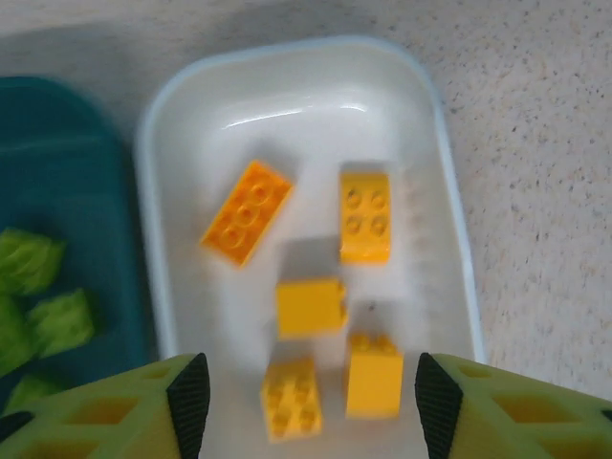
depth at the point at (43, 293): 26.0 centimeters
camera-to-point at (367, 289) distance: 25.6 centimeters
depth to the point at (327, 66): 21.3 centimeters
lens-to-point at (142, 417) distance: 6.1 centimeters
the point at (34, 419) depth estimate: 6.1 centimeters
depth at the point at (576, 161): 25.9 centimeters
estimated depth of the point at (288, 76): 21.9 centimeters
